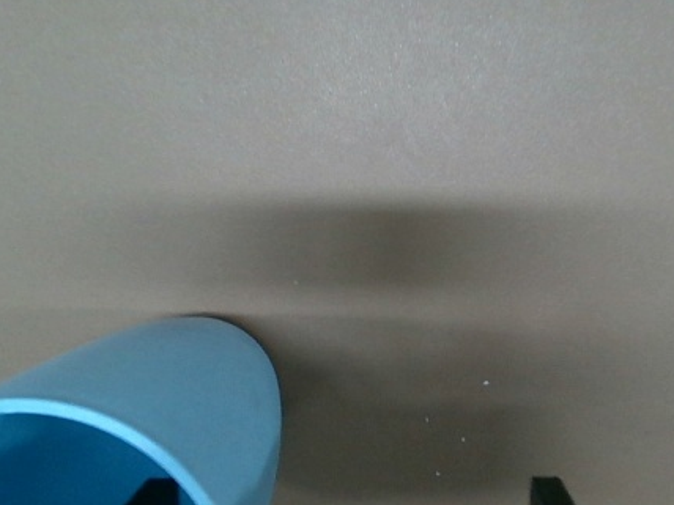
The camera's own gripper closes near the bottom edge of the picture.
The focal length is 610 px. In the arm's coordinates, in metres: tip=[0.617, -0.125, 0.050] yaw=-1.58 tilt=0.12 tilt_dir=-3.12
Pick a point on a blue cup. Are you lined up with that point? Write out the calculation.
Blue cup: pixel (122, 412)
Spot straight below the gripper: (364, 404)
Error right in the image ≈ -0.046 m
Error up in the image ≈ 0.039 m
Image right, in the arm's axes = (cos(yaw), sin(yaw)) = (cos(-1.58), sin(-1.58)) = (-0.009, -1.000)
Image up, in the arm's axes = (-sin(yaw), cos(yaw)) = (1.000, -0.009)
Move = error right · image right + error up · image up = -0.046 · (-0.009, -1.000) + 0.039 · (1.000, -0.009) = (0.039, 0.046) m
New position = tip + move = (0.617, -0.125) + (0.039, 0.046) = (0.656, -0.079) m
Distance to move = √(0.039² + 0.046²) = 0.060 m
Lined up (within 0.02 m)? 0.060 ≥ 0.02, so no
